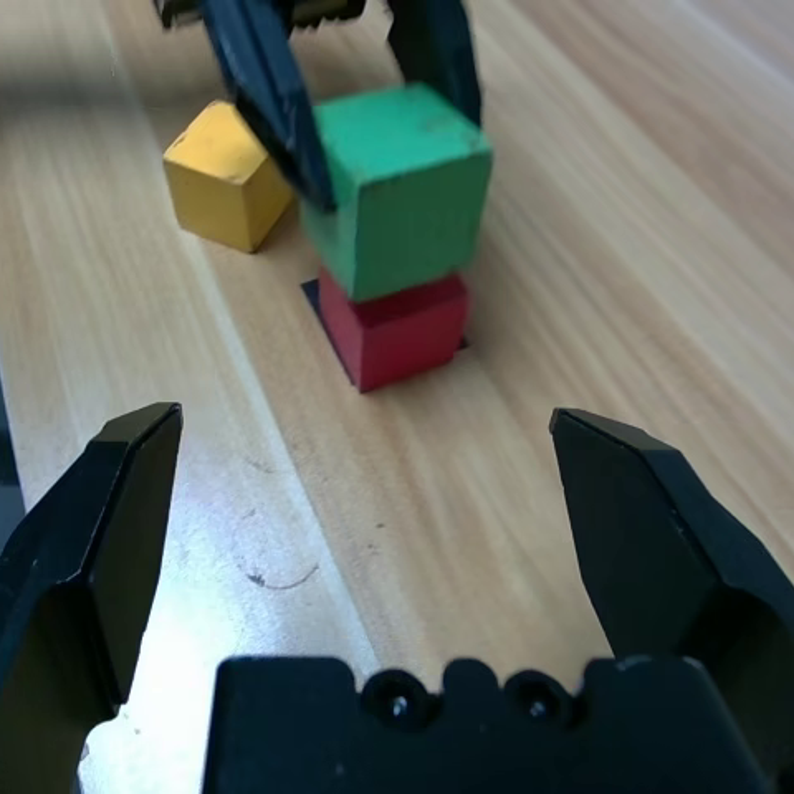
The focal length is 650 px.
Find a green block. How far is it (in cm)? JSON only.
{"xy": [411, 161], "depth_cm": 16.3}
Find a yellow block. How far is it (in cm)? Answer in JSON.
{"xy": [230, 194], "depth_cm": 25.2}
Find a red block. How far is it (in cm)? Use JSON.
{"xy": [392, 338], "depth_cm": 21.8}
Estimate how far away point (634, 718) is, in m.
0.058
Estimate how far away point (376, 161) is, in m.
0.163
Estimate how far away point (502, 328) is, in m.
0.253
